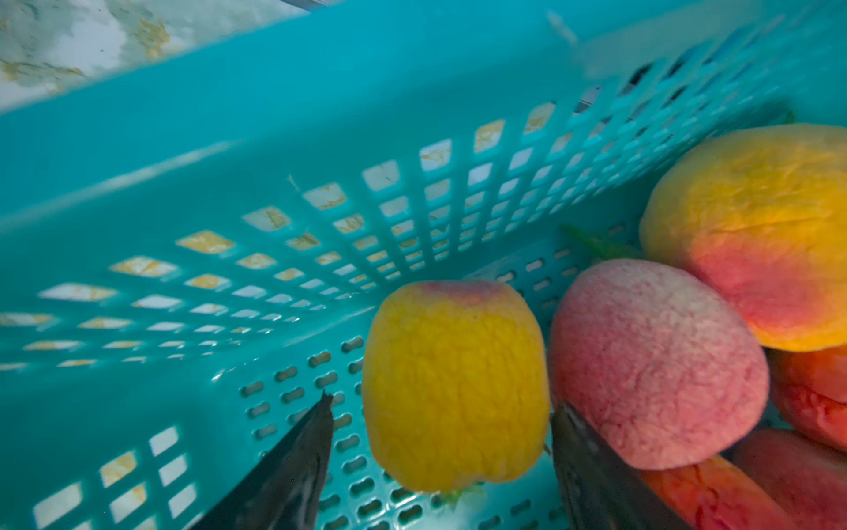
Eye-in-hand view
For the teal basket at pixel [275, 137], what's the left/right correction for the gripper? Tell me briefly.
24 mm to the left, more or less.
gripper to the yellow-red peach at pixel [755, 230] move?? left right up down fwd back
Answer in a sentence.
That's 103 mm to the right, 50 mm up and 26 mm forward.
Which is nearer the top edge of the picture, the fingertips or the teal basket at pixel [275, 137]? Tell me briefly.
The teal basket at pixel [275, 137] is nearer the top of the picture than the fingertips.
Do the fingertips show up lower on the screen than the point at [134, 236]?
Yes.
